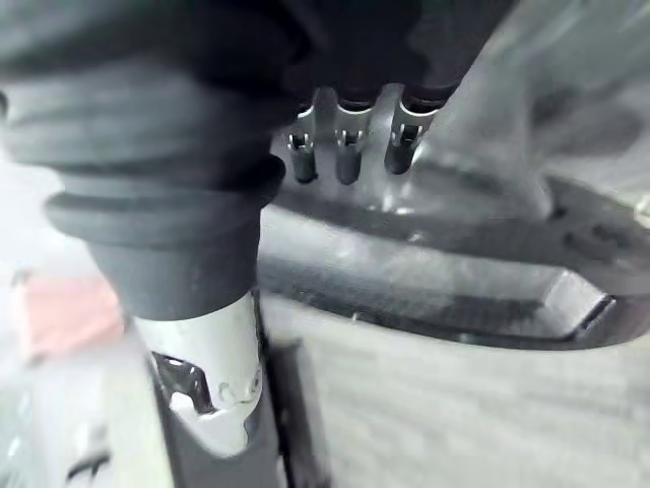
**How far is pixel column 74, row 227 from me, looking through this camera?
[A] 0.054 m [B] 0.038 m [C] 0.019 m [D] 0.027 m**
A

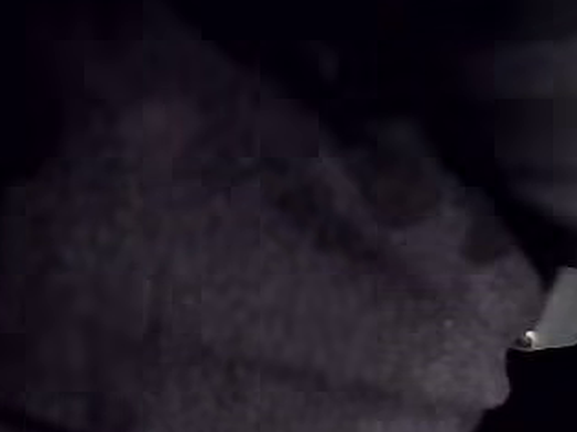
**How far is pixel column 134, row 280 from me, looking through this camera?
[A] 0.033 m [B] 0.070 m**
B

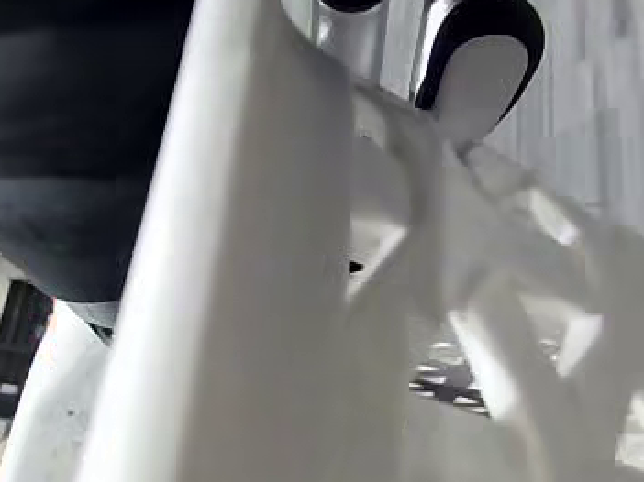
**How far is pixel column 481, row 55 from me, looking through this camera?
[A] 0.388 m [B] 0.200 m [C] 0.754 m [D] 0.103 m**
D

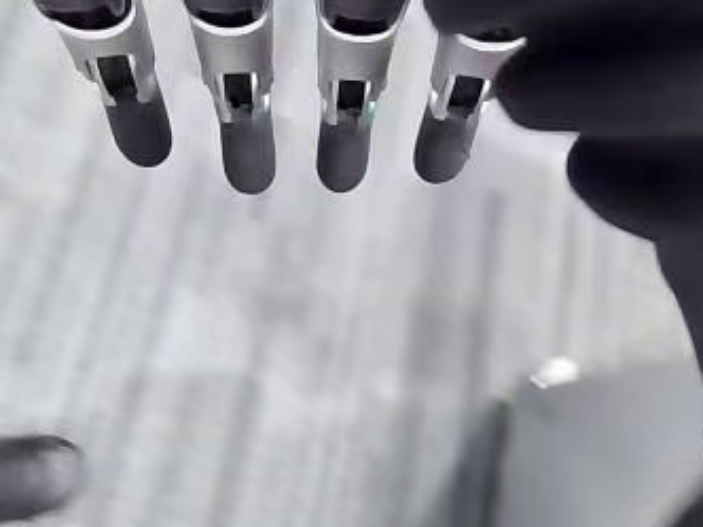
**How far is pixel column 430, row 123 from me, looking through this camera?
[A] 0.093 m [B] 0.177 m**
B

